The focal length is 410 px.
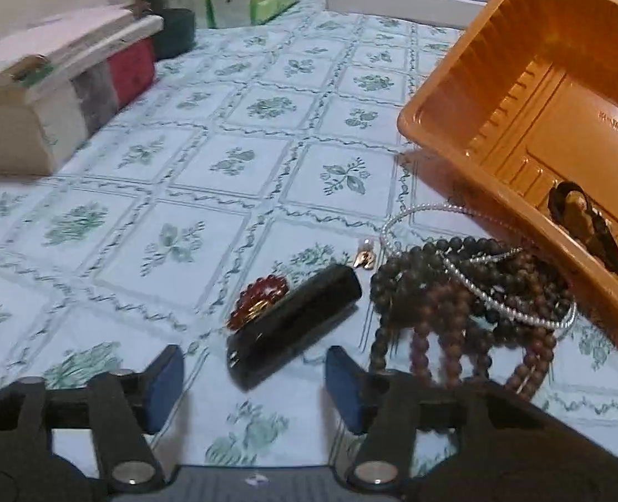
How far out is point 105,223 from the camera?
0.26m

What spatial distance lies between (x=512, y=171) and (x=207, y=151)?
24.3 cm

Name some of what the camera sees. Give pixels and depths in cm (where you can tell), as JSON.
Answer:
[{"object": "tablecloth", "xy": [55, 234], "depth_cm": 24.7}, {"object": "black case", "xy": [294, 326], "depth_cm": 18.2}, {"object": "red bead bracelet", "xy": [258, 299]}, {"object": "small pendant", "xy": [365, 257], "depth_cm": 23.4}, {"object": "thin pearl strand", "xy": [477, 292]}]

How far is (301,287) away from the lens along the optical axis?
19.6 centimetres

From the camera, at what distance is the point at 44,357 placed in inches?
6.92

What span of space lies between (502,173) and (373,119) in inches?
5.01

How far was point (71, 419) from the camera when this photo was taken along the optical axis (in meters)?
0.08

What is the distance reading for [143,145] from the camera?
1.082ft

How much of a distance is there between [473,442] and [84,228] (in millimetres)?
266

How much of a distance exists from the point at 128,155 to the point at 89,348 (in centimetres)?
19.5

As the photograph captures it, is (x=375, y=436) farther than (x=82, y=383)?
No

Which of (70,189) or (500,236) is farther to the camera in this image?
(70,189)

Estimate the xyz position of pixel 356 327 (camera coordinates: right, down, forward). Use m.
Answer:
(0.024, 0.037, 0.201)

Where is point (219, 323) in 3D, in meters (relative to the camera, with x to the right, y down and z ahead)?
(-0.044, 0.036, 0.200)

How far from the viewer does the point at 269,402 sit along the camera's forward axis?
17.0 cm

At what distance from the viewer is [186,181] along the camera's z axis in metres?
0.29

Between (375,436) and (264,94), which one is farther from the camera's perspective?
(264,94)

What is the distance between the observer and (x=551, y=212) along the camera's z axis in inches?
10.12
